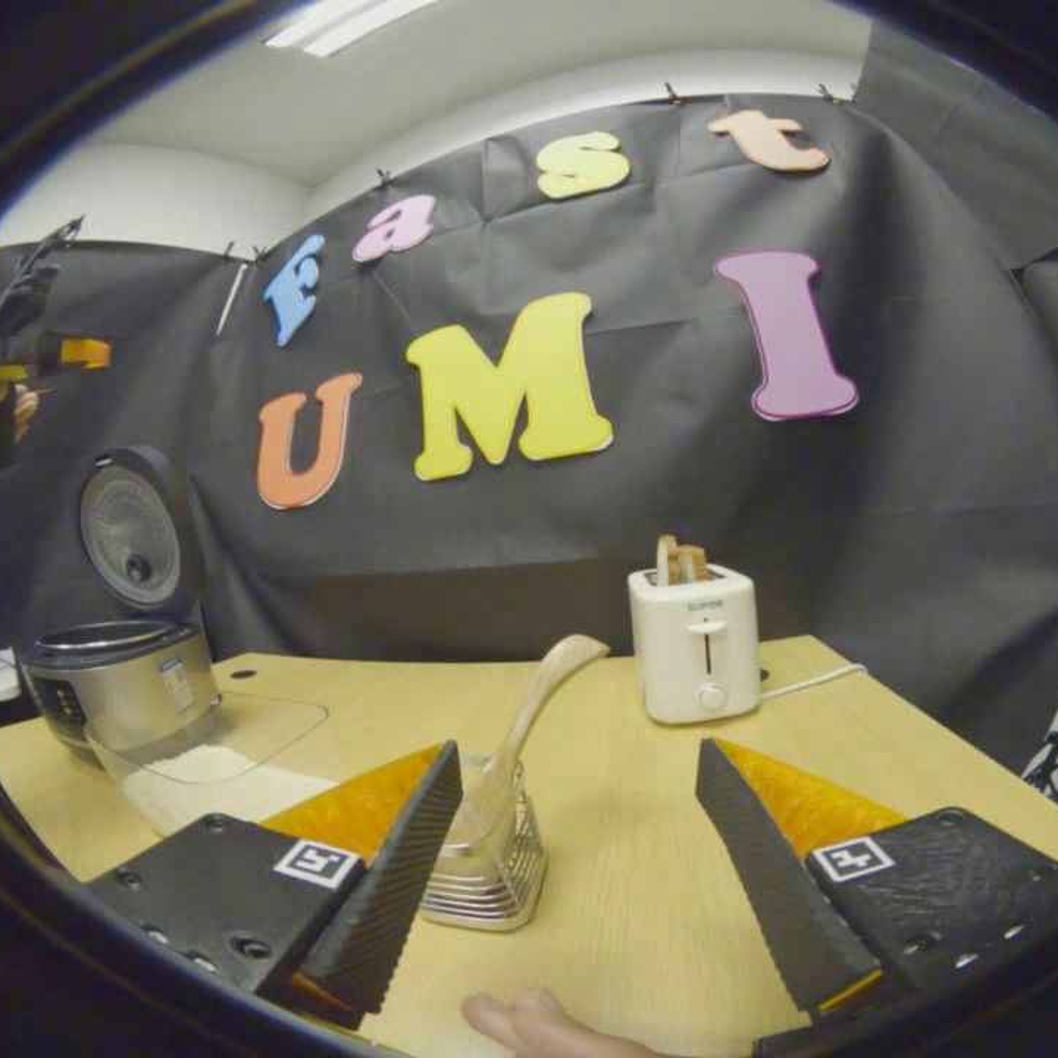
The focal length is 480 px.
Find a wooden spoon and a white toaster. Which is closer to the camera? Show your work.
Wooden spoon: at (498, 798), depth: about 22.3 cm
White toaster: at (695, 619), depth: about 46.0 cm
Comparison: 22.3 < 46.0
Closer: wooden spoon
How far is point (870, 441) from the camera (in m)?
0.570
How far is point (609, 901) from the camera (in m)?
0.222
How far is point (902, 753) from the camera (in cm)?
31.8
